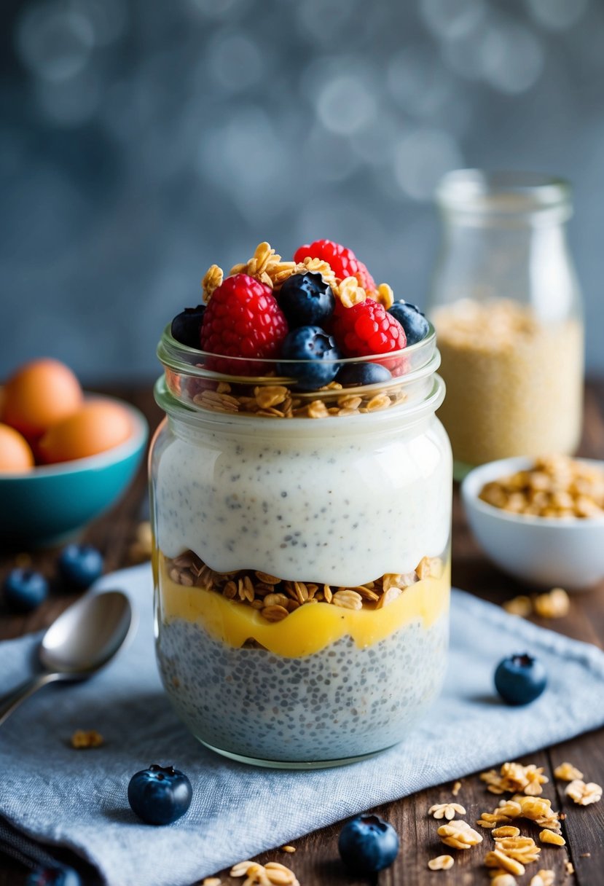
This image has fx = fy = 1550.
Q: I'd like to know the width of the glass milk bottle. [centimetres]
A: About 6.1 centimetres, judging by the image.
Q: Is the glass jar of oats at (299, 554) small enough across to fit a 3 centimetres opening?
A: no
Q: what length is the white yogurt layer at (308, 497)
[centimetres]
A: My estimate is 7.4 centimetres.
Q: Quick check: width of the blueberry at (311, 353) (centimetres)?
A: Best guess: 1.6 centimetres.
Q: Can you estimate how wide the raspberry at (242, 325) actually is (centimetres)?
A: Probably around 2.1 centimetres.
